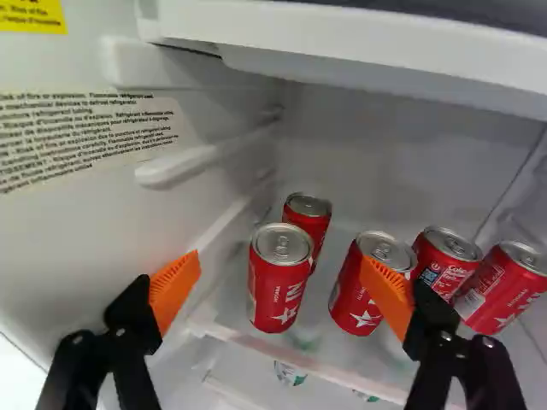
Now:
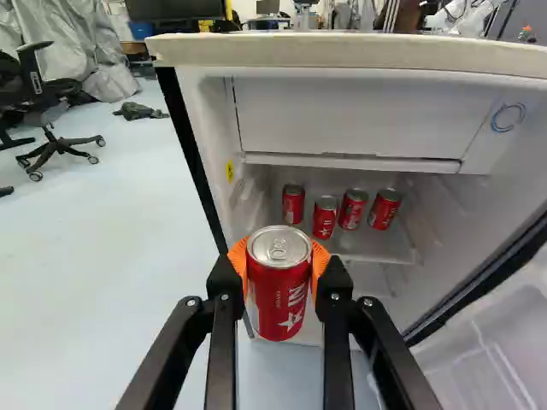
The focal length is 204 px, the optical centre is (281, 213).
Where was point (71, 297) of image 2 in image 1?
out of view
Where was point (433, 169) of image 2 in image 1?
out of view
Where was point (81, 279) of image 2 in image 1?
out of view
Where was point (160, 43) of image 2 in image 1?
out of view
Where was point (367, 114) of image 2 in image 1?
out of view
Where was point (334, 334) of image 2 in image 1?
on the gripper
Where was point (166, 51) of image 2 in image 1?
out of view
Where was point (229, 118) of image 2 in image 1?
out of view
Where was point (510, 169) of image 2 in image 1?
out of view
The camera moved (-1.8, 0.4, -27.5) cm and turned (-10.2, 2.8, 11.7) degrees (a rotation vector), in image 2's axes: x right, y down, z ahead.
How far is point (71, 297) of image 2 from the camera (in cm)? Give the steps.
Same point in image 1: out of view, so can't triangulate
Estimated depth ≈ 81.6 cm
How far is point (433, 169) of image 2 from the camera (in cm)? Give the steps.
Same point in image 1: out of view, so can't triangulate
Estimated depth ≈ 31.5 cm
